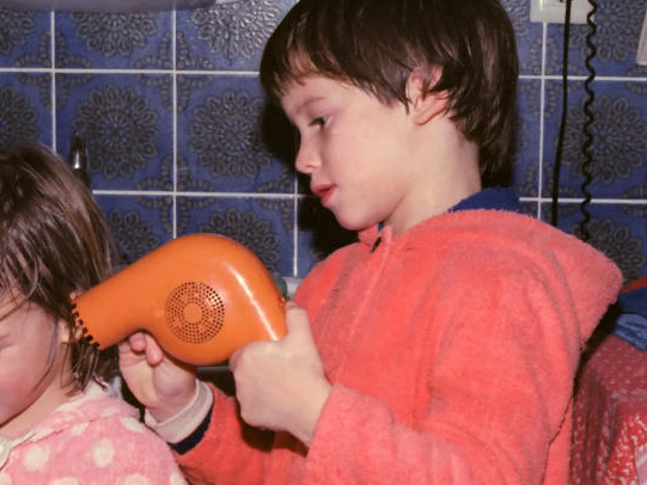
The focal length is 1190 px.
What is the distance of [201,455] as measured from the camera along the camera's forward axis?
1264 millimetres

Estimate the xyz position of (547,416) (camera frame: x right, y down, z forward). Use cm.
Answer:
(19, 14, 100)

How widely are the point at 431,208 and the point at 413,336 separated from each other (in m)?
0.15

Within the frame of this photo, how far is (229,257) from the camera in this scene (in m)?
1.11

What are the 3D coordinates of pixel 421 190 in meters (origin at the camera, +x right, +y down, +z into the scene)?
(0.10, -0.05, 1.19)

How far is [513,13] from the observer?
206cm

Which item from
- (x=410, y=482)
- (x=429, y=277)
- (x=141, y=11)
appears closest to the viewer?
(x=410, y=482)

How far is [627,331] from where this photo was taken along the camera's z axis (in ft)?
6.09

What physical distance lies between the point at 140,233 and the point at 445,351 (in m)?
1.19

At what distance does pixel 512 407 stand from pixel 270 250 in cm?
119

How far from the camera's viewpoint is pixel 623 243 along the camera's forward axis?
2.14 m

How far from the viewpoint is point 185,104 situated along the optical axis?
2.09m

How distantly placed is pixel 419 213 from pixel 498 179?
2.55 ft

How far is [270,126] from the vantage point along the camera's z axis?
2094 millimetres

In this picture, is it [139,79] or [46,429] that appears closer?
[46,429]

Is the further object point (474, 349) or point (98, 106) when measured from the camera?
point (98, 106)

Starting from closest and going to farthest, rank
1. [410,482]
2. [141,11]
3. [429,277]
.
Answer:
[410,482], [429,277], [141,11]

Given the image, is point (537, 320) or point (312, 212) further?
point (312, 212)

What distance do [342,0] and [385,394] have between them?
15.1 inches

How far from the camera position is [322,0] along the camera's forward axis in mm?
1175

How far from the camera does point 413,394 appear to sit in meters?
1.10

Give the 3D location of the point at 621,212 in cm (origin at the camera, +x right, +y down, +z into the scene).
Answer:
(52, -5, 213)

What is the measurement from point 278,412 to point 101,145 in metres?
1.21
